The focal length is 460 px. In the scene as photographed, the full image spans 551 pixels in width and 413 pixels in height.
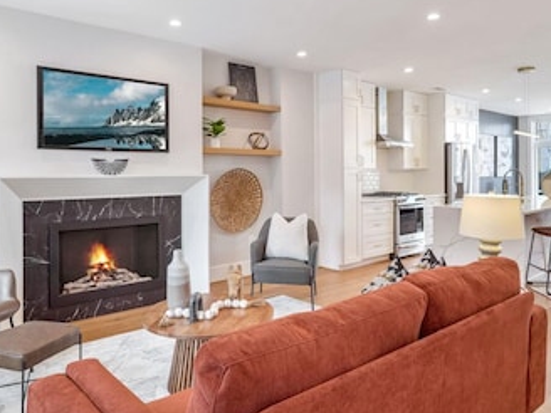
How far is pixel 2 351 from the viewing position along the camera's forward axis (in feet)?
8.03

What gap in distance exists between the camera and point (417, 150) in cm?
757

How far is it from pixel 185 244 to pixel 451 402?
11.6ft

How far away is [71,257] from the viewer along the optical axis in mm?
4213

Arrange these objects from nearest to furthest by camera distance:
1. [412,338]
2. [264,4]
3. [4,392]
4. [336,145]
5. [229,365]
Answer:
1. [229,365]
2. [412,338]
3. [4,392]
4. [264,4]
5. [336,145]

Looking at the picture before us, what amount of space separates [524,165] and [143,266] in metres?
9.30

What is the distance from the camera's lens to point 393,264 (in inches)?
118

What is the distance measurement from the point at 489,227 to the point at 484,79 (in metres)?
4.28

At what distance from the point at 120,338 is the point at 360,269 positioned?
3.38 meters

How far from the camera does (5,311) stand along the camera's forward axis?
2959 millimetres

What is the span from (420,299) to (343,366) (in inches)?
17.7

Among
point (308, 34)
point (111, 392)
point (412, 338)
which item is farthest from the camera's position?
point (308, 34)

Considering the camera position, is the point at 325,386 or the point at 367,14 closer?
the point at 325,386

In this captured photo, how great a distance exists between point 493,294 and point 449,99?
20.8 feet

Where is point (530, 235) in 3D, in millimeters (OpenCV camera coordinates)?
(2884, 312, 5318)

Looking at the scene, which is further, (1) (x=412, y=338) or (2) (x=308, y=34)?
(2) (x=308, y=34)

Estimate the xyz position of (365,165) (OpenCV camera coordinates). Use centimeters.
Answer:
(128, -61, 657)

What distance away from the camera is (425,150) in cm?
775

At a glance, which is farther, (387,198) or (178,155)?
(387,198)

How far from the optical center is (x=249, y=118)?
5618mm

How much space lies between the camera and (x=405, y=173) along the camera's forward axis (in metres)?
7.81

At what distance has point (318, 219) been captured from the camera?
20.2 ft

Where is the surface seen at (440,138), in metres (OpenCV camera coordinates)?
(2.76, -1.16, 7.65)
